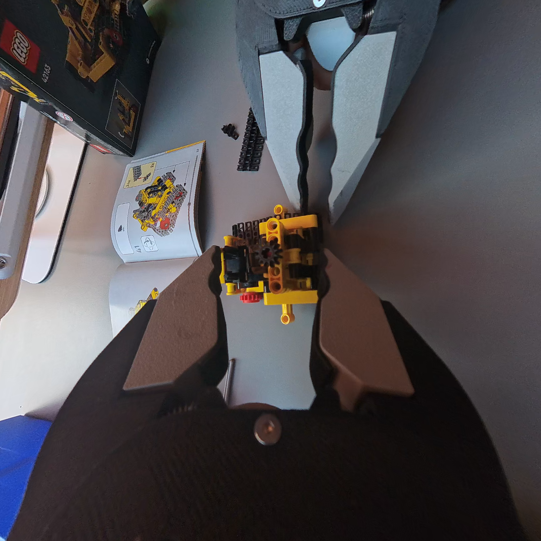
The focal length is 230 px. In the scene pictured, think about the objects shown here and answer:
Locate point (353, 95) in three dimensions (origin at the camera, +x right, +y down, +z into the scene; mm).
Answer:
(42, -89, 116)

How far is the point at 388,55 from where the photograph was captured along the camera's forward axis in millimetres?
103

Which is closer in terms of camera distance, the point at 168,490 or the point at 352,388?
the point at 168,490

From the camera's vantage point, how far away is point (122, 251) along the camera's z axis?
23.7 cm

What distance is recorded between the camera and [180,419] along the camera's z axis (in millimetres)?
51

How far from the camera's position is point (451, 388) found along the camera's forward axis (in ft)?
0.202

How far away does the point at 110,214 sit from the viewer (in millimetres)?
265

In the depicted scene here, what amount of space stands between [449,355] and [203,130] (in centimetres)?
28.3

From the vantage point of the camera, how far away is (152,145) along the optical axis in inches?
9.97

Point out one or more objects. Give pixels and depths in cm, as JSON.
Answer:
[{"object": "blue bin", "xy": [17, 453], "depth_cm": 19.3}, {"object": "open instruction booklet", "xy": [158, 204], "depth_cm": 22.0}, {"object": "grey table", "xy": [439, 263], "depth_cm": 15.2}, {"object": "loose black track strip", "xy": [250, 143], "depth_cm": 20.9}]

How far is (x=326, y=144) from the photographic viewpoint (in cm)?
18.7

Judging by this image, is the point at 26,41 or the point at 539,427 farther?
the point at 26,41

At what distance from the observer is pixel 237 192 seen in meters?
0.210

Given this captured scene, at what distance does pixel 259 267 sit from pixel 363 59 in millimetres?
115

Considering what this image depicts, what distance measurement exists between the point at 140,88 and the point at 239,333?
0.290m

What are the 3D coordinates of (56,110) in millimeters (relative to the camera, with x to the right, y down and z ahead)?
(-183, -136, 194)

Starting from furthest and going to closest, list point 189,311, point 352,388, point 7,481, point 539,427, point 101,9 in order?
point 101,9
point 7,481
point 539,427
point 189,311
point 352,388

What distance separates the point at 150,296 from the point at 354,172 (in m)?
0.198
